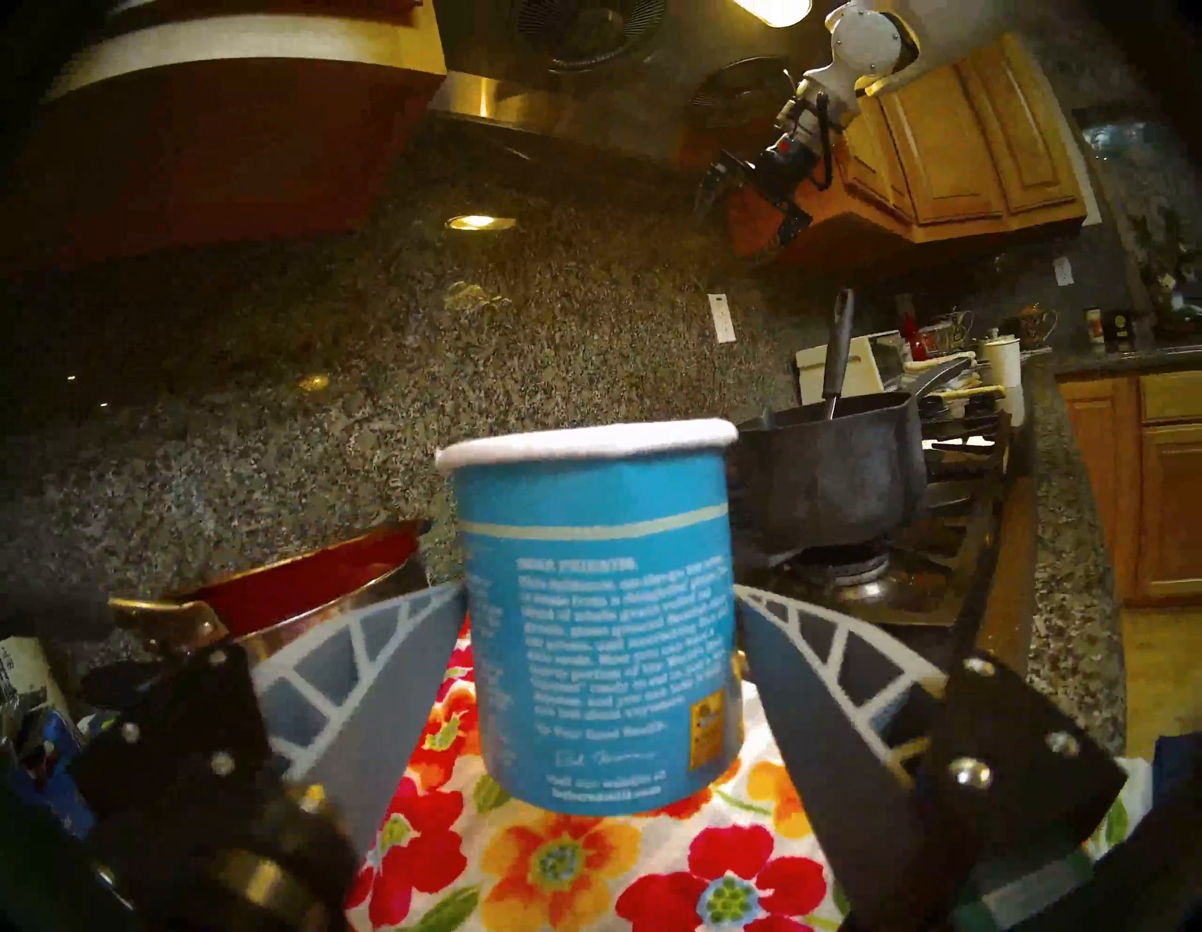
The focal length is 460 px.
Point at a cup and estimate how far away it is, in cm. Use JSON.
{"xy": [597, 684], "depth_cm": 9.0}
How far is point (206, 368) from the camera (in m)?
0.41
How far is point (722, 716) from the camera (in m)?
0.10
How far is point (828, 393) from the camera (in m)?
0.42
